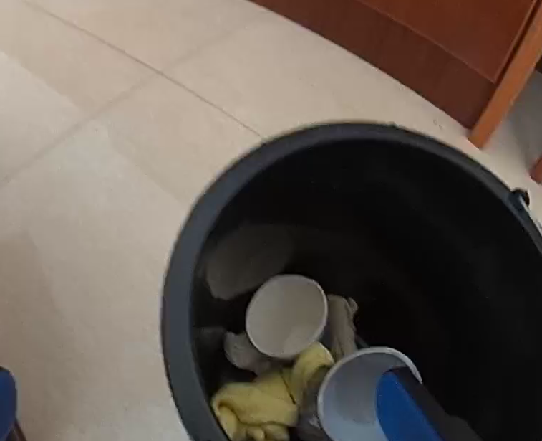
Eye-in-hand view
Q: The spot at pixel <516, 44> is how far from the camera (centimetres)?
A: 50.8 centimetres.
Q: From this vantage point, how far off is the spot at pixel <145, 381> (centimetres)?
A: 39.8 centimetres.
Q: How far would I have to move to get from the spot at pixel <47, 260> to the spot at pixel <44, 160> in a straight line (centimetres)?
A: 15.5 centimetres.
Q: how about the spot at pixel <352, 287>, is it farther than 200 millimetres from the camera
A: Yes.
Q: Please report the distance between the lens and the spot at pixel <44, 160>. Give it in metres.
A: 0.521 metres.
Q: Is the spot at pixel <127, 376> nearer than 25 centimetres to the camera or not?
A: No.
